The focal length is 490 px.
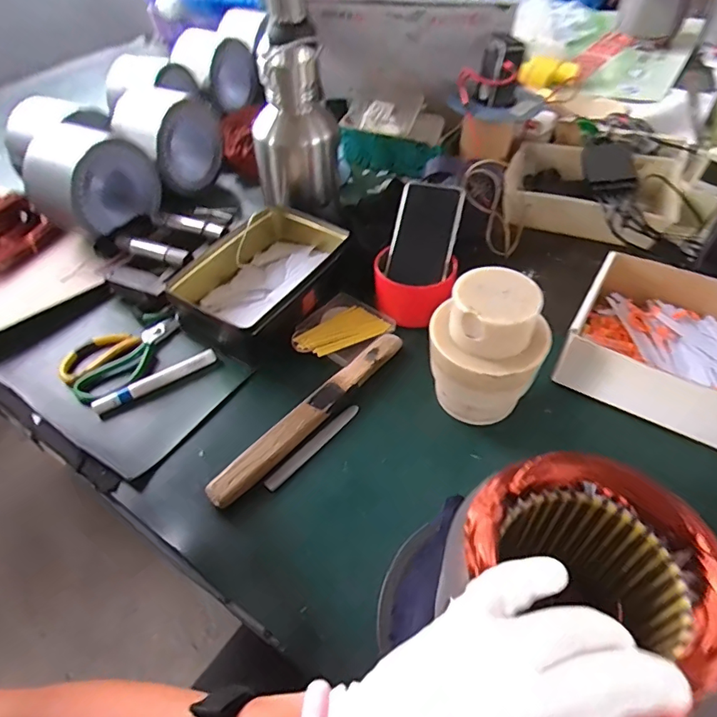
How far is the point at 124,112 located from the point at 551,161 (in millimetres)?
737

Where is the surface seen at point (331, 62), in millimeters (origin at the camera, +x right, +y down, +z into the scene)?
(-49, -532, 873)

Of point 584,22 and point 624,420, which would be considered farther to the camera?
point 584,22

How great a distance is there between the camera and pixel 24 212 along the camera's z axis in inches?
32.88

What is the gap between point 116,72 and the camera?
0.846 meters

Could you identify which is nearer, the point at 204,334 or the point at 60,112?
the point at 204,334

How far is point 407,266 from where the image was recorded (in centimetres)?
63.8

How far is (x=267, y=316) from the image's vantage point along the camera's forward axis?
0.565 m

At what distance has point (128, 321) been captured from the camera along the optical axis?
2.218 ft

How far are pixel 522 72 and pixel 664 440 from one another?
0.922 m

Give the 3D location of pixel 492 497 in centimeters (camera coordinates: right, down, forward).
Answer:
(8.0, 8.3, 28.8)

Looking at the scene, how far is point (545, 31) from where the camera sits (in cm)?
116.1

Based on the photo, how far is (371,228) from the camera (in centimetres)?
72.0

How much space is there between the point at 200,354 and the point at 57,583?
1095 mm

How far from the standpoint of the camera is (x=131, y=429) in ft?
1.797

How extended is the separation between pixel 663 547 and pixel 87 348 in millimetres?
644

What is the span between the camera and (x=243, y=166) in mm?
953

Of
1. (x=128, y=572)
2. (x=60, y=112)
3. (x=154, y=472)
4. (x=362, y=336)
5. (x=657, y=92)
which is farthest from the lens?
(x=128, y=572)

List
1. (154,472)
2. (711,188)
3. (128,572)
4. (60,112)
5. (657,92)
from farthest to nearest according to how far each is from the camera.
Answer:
(128,572)
(657,92)
(60,112)
(711,188)
(154,472)

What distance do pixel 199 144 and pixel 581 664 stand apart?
893 mm

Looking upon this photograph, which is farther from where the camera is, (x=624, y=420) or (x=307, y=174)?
(x=307, y=174)

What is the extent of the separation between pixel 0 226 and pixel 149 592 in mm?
985

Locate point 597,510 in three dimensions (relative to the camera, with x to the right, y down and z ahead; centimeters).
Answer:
(15.4, 9.8, 31.3)
